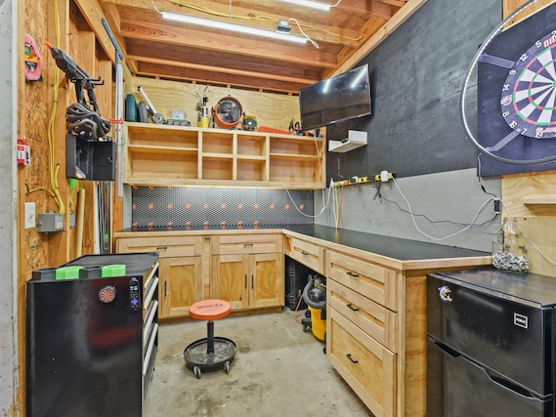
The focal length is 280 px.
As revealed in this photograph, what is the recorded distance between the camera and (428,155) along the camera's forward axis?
208 centimetres

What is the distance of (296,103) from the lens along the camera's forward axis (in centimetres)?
402

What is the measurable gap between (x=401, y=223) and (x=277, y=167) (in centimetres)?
192

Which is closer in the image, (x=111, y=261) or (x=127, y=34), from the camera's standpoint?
(x=111, y=261)

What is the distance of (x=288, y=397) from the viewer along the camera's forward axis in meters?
1.81

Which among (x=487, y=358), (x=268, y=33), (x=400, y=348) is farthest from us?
(x=268, y=33)

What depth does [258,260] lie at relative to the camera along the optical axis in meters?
3.08

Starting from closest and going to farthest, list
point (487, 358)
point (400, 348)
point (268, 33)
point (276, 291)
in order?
point (487, 358) → point (400, 348) → point (268, 33) → point (276, 291)

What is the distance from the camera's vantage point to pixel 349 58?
316 cm

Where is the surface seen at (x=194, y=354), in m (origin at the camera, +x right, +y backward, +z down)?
(-0.66, -2.23, 1.16)

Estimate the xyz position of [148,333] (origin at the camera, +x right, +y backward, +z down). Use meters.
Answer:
(-0.74, -1.59, 0.71)

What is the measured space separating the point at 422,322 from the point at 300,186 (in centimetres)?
231

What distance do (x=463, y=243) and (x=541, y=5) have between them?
1294 millimetres

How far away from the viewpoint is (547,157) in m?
1.34

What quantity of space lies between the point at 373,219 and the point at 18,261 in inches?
99.1

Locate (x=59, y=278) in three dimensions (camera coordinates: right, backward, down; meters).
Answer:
(-0.99, -1.26, 0.32)

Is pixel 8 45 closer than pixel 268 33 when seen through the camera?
Yes

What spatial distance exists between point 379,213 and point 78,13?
282cm

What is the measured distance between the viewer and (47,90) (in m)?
1.49

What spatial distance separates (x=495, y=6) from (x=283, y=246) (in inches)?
98.9

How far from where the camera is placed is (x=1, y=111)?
120 centimetres

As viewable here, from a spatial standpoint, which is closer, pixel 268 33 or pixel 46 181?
pixel 46 181

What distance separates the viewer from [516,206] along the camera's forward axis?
1.49 meters
